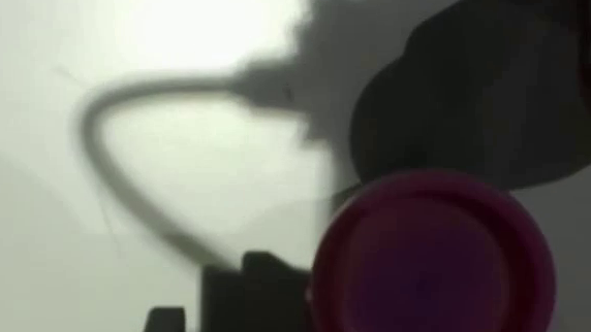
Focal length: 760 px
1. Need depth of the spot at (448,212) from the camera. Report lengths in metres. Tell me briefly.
0.158 m, roughly.
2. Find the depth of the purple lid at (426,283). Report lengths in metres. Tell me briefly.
Approximately 0.161 m.
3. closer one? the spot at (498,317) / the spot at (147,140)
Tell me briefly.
The spot at (498,317).
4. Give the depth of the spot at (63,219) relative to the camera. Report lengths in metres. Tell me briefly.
Roughly 0.220 m.
